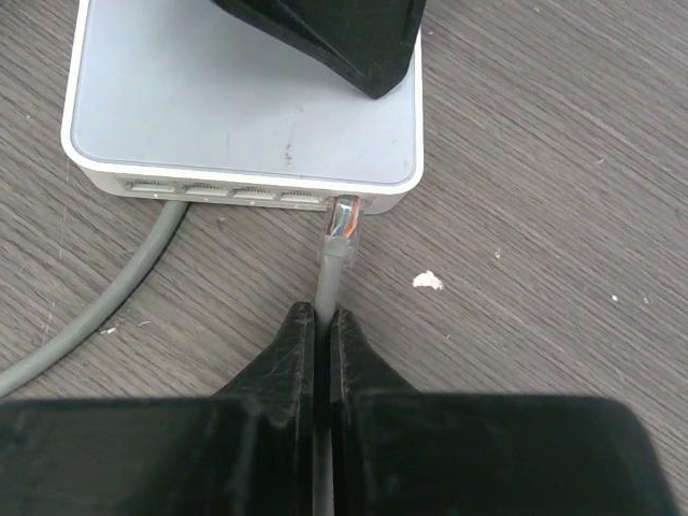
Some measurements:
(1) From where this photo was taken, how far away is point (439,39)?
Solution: 17.9 centimeters.
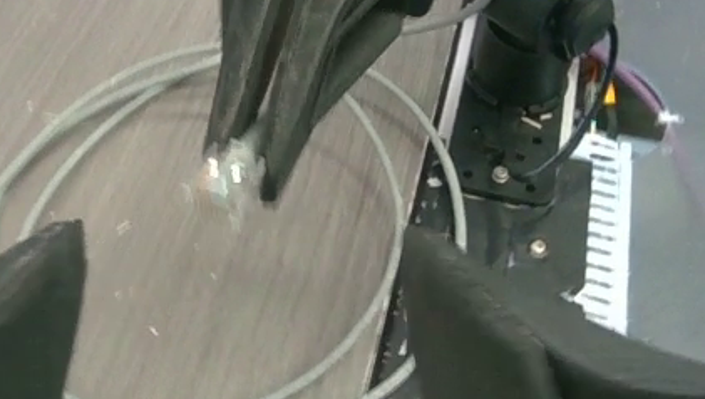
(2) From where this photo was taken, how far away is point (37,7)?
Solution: 57.1 centimeters.
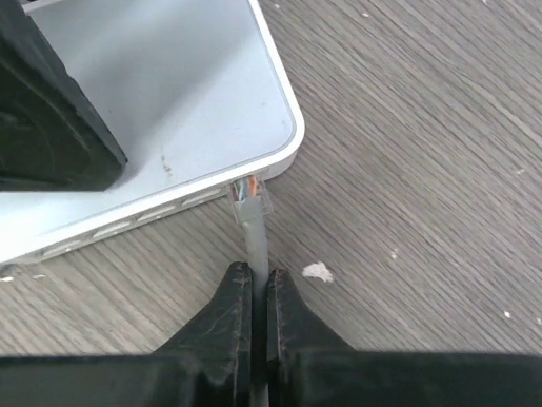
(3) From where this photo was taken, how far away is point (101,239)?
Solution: 15.3 centimeters.
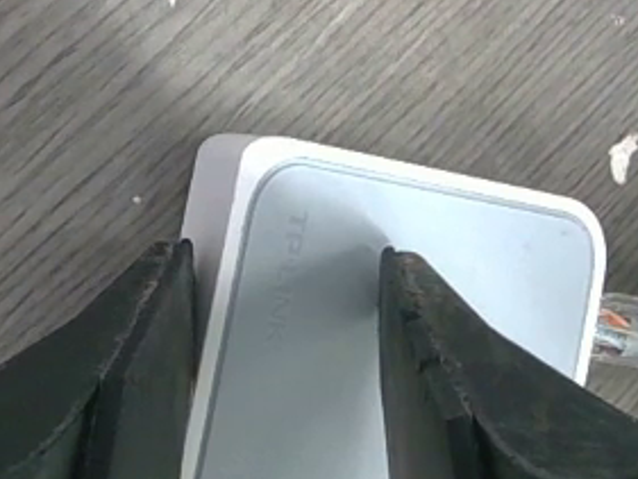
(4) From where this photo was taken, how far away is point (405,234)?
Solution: 14.9 centimeters.
